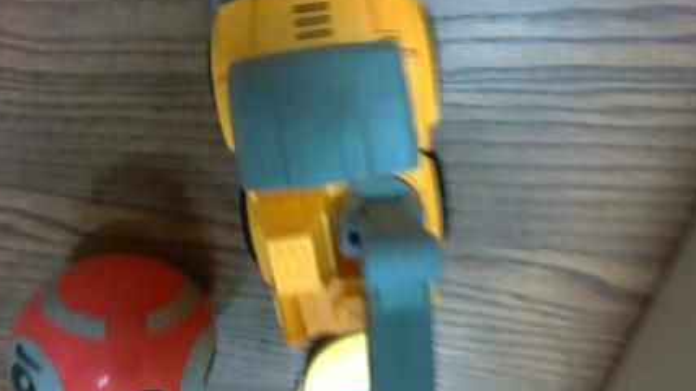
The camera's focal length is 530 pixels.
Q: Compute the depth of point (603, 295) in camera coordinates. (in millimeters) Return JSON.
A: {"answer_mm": 200}
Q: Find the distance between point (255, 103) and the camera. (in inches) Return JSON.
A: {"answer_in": 5}
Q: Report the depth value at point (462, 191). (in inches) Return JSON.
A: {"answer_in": 7}
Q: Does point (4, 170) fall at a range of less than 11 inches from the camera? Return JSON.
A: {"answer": true}
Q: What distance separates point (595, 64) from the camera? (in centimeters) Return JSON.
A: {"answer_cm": 17}
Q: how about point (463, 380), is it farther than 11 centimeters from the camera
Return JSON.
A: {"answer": true}
